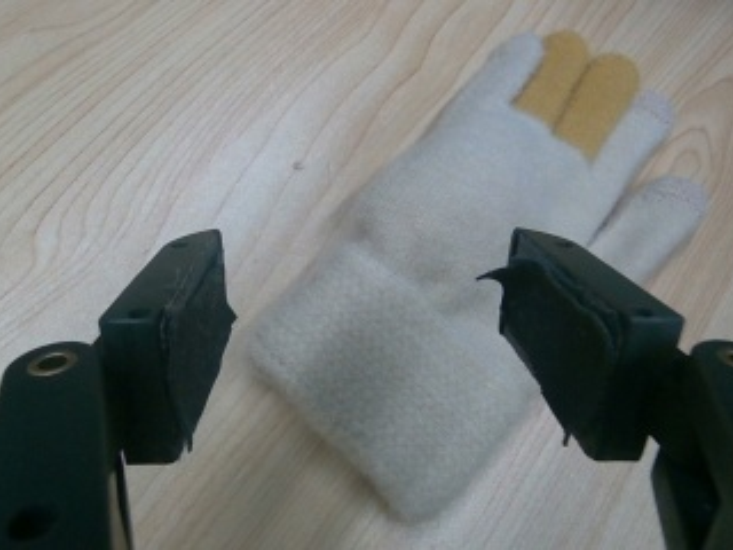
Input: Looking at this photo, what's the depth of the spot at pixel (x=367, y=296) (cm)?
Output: 15.7 cm from the camera.
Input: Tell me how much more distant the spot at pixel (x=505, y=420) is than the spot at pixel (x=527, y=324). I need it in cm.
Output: About 6.2 cm further away.
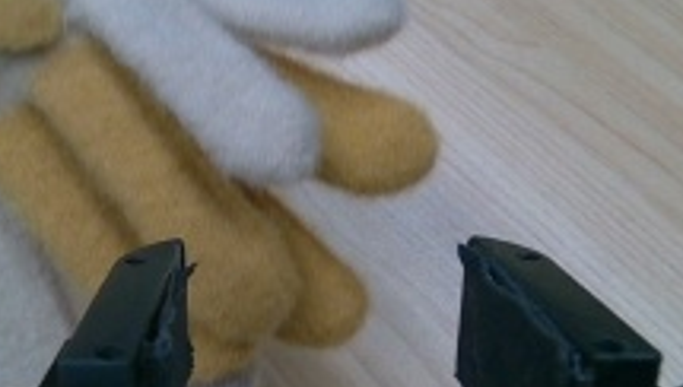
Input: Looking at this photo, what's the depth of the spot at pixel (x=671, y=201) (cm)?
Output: 21.9 cm from the camera.
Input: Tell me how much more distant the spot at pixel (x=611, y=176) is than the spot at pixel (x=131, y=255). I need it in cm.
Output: About 12.8 cm further away.
